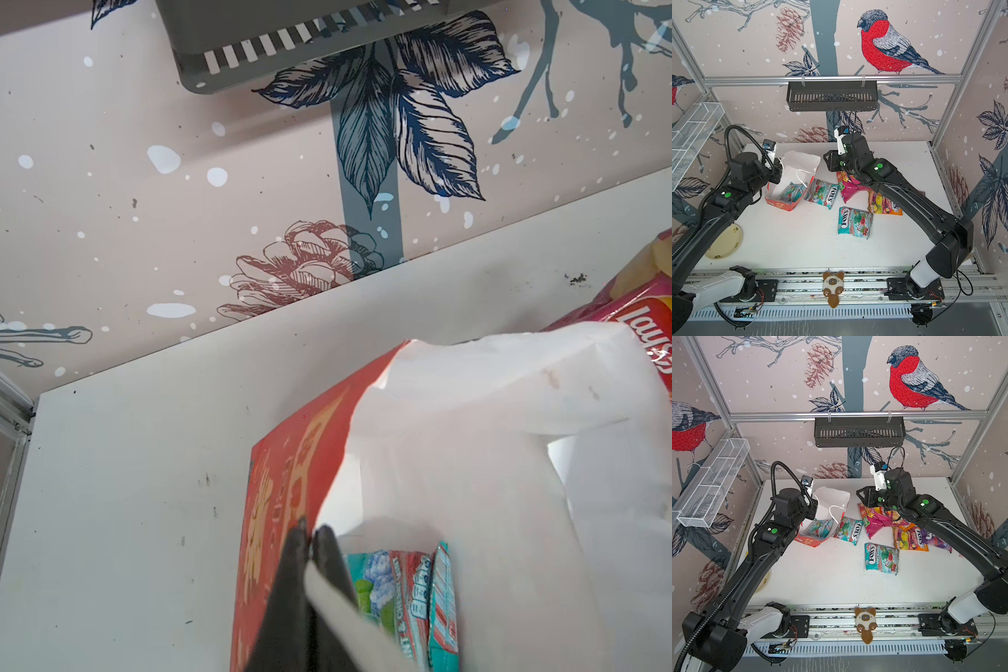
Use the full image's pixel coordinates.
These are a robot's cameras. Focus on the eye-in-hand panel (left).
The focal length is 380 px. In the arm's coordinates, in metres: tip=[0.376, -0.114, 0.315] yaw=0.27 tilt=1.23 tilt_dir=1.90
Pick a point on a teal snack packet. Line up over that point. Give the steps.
Teal snack packet: pixel (409, 600)
Going straight down, the gripper lands at: (370, 662)
Offset right in the image ≈ 0.034 m
Offset up in the image ≈ 0.025 m
Image right, in the arm's axes = (cos(yaw), sin(yaw)) = (cos(0.27), sin(0.27)) = (0.964, 0.267)
Image up, in the arm's axes = (-sin(yaw), cos(yaw)) = (-0.267, 0.964)
Move = offset right · image right + offset up · image up = 0.034 · (0.964, 0.267) + 0.025 · (-0.267, 0.964) = (0.026, 0.033) m
New position = tip + move = (0.376, -0.114) + (0.026, 0.033) = (0.402, -0.081) m
Length of the move = √(0.026² + 0.033²) = 0.042 m
Already lined up (within 0.02 m)? 0.042 ≥ 0.02, so no
